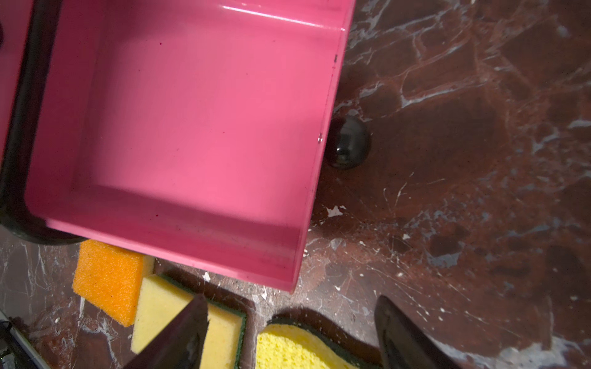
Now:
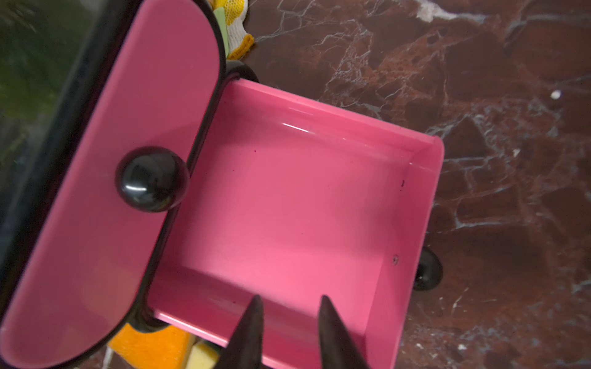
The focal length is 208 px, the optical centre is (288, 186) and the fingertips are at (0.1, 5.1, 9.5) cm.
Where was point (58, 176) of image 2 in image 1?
out of view
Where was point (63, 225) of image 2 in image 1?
out of view
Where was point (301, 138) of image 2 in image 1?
[212, 20]
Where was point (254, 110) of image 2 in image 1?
out of view
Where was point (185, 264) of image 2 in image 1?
[99, 182]
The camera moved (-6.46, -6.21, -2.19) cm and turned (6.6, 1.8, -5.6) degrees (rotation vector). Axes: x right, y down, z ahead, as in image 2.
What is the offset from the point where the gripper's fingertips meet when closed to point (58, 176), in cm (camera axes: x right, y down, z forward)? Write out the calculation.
In image 1: out of view, so can't triangulate
Estimated depth ≈ 7.8 cm
Right of the camera = (x - centre x) × depth / focal length = (58 - 288) × 7.8 / 208 = -8.6 cm
Down from the camera = (y - centre y) × depth / focal length = (176 - 186) × 7.8 / 208 = -0.4 cm
Offset = (right, down, depth) - fingertips = (-8.6, -0.4, 7.8) - (0.1, 5.1, 9.5) = (-8.7, -5.5, -1.7) cm
Is that point where the fingertips would close? no
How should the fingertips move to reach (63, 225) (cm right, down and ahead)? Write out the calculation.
In image 1: out of view, so can't triangulate
Estimated depth ≈ 8.0 cm
Right of the camera = (x - centre x) × depth / focal length = (63 - 288) × 8.0 / 208 = -8.7 cm
Down from the camera = (y - centre y) × depth / focal length = (225 - 186) × 8.0 / 208 = 1.5 cm
Offset = (right, down, depth) - fingertips = (-8.7, 1.5, 8.0) - (0.1, 5.1, 9.5) = (-8.8, -3.6, -1.5) cm
Is that point where the fingertips would close? no
